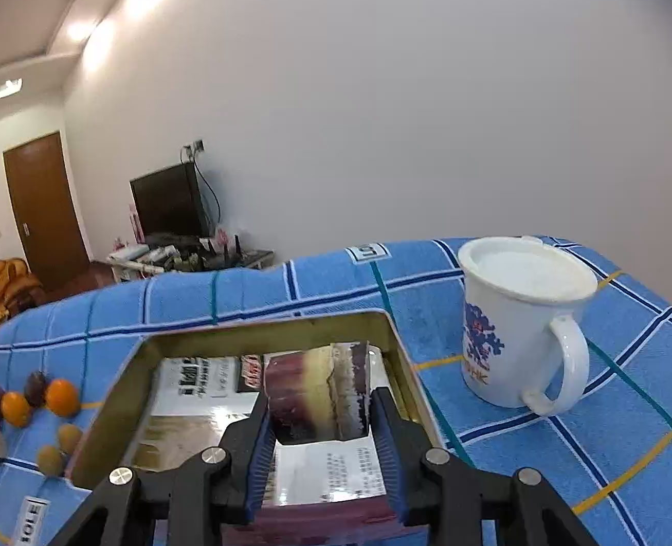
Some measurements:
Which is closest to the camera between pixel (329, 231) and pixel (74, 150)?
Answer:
pixel (329, 231)
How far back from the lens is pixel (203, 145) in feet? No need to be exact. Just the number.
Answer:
5
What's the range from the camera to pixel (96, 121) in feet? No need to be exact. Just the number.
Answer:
7
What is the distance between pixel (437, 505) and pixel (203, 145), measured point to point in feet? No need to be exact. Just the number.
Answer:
6
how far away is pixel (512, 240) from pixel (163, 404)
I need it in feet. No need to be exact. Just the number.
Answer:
1
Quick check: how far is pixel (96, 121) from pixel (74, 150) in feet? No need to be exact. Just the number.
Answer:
3
